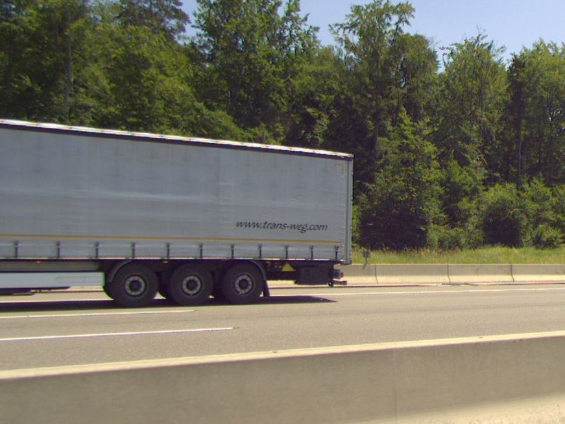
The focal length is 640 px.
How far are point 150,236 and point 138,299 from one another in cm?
189

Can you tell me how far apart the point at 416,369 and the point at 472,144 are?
2674 inches

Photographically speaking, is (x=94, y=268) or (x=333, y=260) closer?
(x=94, y=268)

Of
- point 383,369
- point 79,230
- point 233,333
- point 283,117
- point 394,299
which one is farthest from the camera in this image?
point 283,117

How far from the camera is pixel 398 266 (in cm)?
2595

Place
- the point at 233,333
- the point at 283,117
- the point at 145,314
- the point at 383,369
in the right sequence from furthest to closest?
the point at 283,117 > the point at 145,314 > the point at 233,333 > the point at 383,369

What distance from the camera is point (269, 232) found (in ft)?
56.6

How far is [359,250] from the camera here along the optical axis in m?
18.1

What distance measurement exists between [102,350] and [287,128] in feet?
211

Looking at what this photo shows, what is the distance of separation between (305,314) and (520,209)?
46.5 meters

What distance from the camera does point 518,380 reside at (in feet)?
13.9

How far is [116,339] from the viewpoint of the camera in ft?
33.7

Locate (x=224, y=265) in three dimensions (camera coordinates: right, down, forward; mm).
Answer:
(-1458, 1364, 17471)

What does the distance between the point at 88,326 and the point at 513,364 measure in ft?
30.0

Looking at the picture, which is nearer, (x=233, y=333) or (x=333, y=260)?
(x=233, y=333)

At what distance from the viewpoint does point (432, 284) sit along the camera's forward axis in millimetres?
23412

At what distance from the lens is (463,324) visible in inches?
453

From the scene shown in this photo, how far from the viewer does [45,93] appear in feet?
199

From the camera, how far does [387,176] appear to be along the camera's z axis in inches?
727

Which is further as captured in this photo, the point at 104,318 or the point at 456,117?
the point at 456,117

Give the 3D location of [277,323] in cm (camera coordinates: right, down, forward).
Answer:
(-7, 198, 1200)

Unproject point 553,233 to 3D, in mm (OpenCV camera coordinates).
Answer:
(24767, 1785, 55275)

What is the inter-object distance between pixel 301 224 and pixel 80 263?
5371 mm
